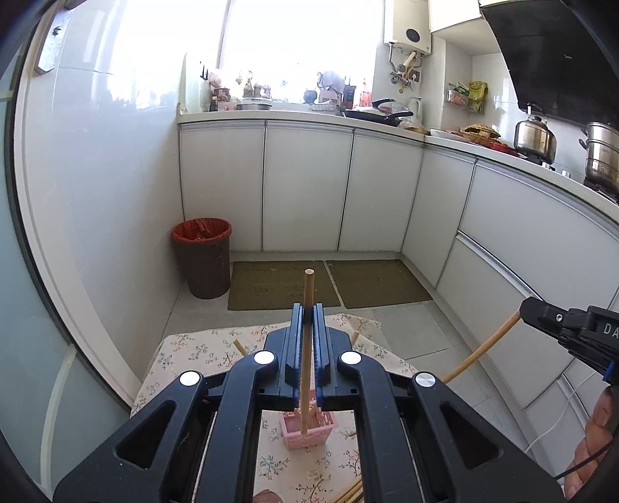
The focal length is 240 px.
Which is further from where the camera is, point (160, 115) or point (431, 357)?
point (431, 357)

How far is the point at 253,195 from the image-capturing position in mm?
1075

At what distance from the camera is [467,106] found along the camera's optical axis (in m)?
1.09

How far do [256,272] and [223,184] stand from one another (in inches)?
18.55

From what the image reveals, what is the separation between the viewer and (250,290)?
1073mm

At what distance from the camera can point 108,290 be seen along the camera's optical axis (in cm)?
44.6

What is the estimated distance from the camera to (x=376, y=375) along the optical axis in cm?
6.9

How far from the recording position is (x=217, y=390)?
0.07 metres

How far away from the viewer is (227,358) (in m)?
0.46

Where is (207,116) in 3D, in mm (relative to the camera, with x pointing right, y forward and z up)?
(-436, 837, 587)

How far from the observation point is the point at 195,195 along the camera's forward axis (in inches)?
40.26

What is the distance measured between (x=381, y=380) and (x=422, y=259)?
123.6 centimetres

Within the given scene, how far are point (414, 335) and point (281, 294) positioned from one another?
61.8 centimetres

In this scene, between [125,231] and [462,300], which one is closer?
[125,231]

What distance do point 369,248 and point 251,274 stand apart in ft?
2.19

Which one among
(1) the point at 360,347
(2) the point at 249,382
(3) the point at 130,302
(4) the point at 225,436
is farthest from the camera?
(3) the point at 130,302

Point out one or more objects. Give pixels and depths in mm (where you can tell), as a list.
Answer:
- floral tablecloth [193,352]: 453 mm
- small pink slotted holder [312,430]: 261 mm
- wooden chopstick [306,348]
- red liner [201,228]: 1027 mm

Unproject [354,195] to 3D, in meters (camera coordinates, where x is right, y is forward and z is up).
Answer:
(0.225, 1.152, 0.285)
